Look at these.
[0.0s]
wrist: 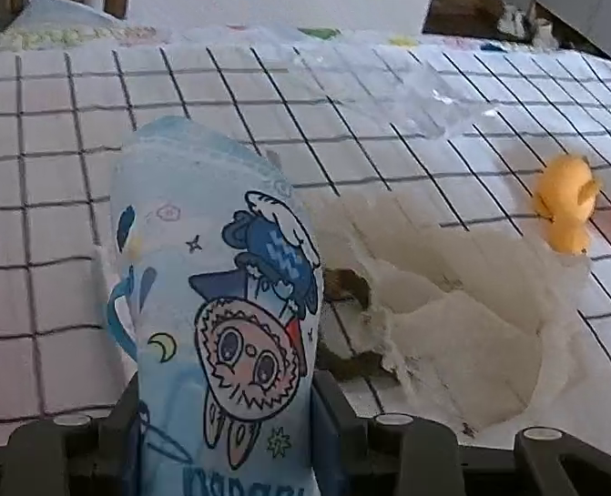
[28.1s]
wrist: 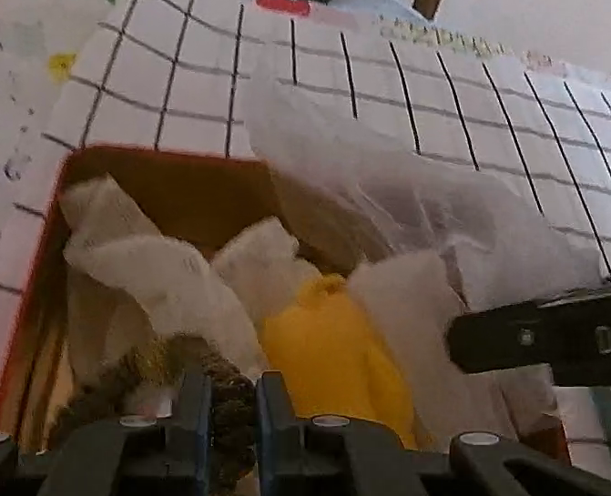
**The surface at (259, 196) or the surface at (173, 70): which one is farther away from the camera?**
The surface at (173, 70)

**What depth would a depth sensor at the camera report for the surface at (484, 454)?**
9.2 centimeters

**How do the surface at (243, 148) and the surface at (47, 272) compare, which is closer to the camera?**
The surface at (47, 272)

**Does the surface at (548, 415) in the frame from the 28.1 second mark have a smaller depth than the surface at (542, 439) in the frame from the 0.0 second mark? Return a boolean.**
False

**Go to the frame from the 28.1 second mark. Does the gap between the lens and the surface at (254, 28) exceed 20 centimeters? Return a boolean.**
True

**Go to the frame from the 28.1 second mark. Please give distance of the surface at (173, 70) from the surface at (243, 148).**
7.8 centimeters

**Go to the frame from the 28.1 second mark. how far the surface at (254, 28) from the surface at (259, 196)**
22.3 centimeters

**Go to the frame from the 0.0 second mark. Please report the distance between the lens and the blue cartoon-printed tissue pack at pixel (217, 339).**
13.0 centimeters

